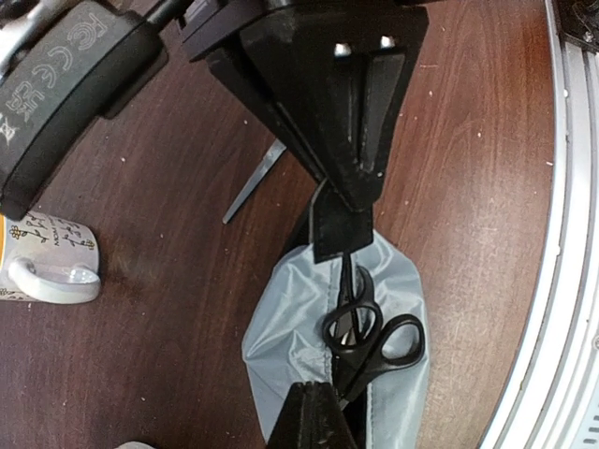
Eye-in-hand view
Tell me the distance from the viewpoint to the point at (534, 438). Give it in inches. 6.7 inches
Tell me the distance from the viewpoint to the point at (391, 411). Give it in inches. 5.3 inches
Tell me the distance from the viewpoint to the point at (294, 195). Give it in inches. 9.8 inches
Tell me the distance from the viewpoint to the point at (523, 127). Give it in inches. 8.6 inches
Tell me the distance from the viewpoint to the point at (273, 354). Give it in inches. 5.5 inches
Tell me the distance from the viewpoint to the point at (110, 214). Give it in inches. 11.5 inches
